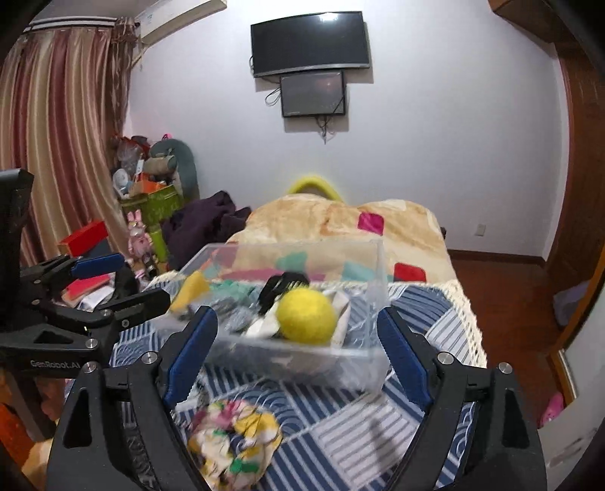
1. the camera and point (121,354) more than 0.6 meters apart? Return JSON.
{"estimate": false}
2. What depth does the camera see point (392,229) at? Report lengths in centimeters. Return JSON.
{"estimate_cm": 67.7}
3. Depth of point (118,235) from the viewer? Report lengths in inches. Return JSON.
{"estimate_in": 55.7}
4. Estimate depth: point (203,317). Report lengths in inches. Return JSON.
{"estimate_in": 3.9}
